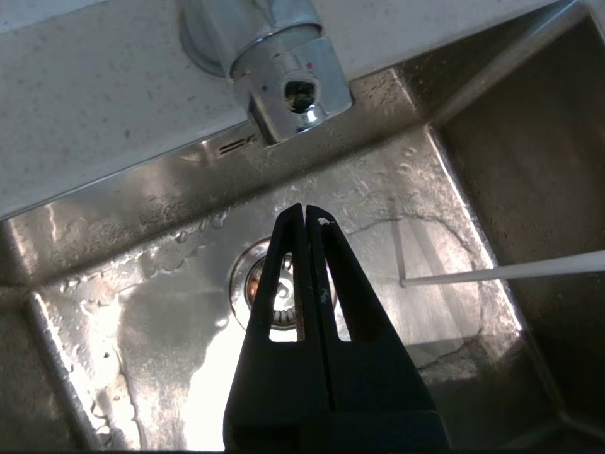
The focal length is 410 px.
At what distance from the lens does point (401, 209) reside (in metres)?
0.484

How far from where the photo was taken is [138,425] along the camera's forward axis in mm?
398

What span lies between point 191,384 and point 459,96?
405mm

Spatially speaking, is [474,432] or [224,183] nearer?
[224,183]

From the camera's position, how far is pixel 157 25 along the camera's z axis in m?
0.230

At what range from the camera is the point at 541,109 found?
37.2cm

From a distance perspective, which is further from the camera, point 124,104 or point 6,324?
point 6,324

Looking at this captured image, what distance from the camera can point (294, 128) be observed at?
16.8 cm

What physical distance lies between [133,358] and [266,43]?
0.358 m

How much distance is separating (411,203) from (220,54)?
35.6 cm

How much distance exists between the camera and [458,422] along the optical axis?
1.500ft

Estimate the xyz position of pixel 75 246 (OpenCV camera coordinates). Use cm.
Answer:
(-18.6, 1.6, 32.1)

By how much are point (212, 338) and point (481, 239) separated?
0.330 metres

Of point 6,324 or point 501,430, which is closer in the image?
point 6,324

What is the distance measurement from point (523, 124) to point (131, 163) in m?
0.350

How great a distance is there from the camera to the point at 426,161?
0.499m

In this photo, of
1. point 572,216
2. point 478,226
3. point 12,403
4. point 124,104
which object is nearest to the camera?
point 124,104

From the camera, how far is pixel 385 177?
48.5 centimetres

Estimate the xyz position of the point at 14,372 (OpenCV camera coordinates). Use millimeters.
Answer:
(-237, 119, 314)

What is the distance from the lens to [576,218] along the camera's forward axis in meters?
0.382

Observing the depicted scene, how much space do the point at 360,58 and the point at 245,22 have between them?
4.49 inches

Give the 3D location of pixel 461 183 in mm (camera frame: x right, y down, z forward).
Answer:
(186, -51, 497)

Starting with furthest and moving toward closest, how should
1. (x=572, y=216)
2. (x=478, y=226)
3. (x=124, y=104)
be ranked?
(x=478, y=226) → (x=572, y=216) → (x=124, y=104)
